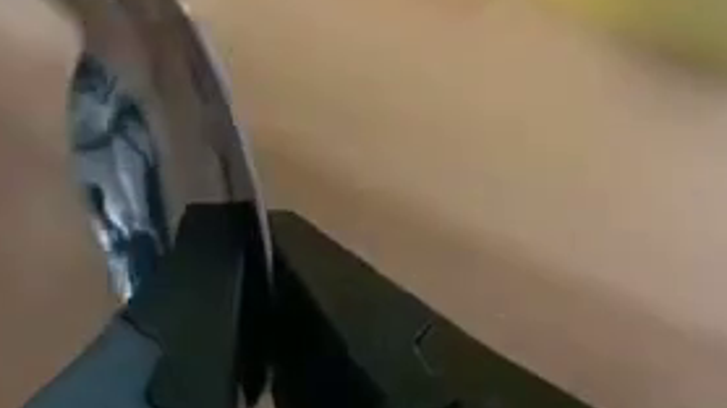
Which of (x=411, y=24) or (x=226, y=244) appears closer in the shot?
(x=226, y=244)

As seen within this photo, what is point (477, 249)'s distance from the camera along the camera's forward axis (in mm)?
136

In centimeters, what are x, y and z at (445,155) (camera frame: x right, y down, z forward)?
(1.2, -0.8, 13.7)

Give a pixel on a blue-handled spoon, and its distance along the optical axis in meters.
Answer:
(142, 129), 0.116 meters

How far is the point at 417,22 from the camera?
0.462 ft

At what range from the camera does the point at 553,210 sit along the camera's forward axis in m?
0.139

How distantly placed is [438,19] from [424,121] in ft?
0.057

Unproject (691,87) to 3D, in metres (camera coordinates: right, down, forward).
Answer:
(0.050, -0.019, 0.145)

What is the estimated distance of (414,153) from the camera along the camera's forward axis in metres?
0.137

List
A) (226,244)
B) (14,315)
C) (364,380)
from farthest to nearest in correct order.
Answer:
(14,315) > (226,244) > (364,380)

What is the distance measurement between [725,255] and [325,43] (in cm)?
6.7

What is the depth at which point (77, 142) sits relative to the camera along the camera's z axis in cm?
12.1

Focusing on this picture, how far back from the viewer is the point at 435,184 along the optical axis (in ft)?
0.448

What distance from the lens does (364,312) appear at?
0.260 ft

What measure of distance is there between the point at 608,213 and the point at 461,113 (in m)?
0.026

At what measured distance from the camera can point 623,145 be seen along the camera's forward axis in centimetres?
14.2

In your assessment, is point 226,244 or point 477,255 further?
point 477,255

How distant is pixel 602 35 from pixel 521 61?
14 mm
